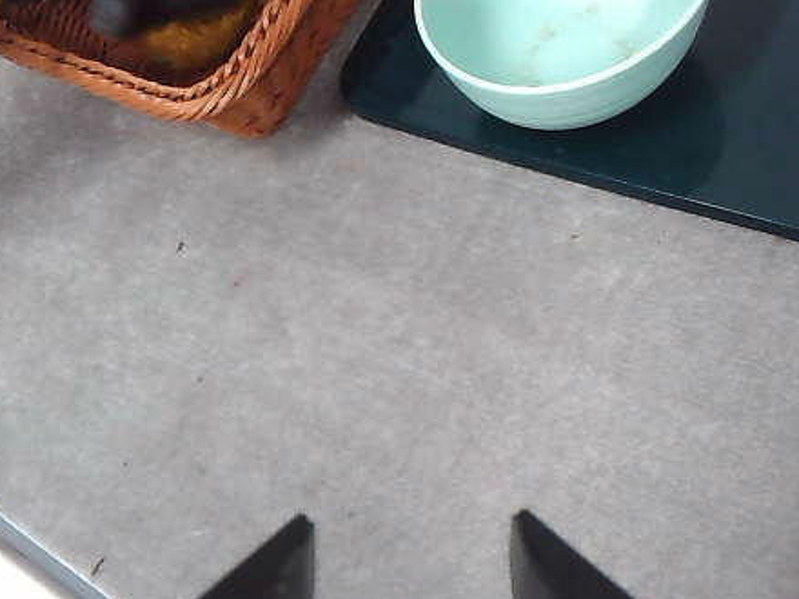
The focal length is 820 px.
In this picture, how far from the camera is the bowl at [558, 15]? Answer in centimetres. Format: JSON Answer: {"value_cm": 38.4}
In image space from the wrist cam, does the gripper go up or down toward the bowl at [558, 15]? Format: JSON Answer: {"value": "up"}
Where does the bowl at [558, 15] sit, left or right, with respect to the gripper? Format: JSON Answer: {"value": "right"}
